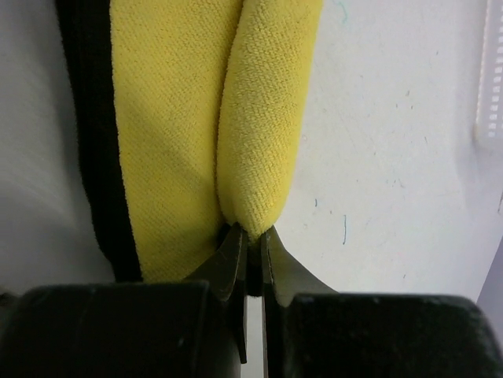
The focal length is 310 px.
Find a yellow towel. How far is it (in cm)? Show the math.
Pixel: (192, 61)
Endpoints: (119, 140), (297, 140)
Size in pixels = 297 − 119 = 178 px
Real size ≈ 7.1 cm
Distance = focal length × real size / size in pixels = 310 × 7.1 / 178 = 12.4 cm
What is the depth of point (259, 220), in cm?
12.7
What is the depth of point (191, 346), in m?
0.04
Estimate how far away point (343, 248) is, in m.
0.24
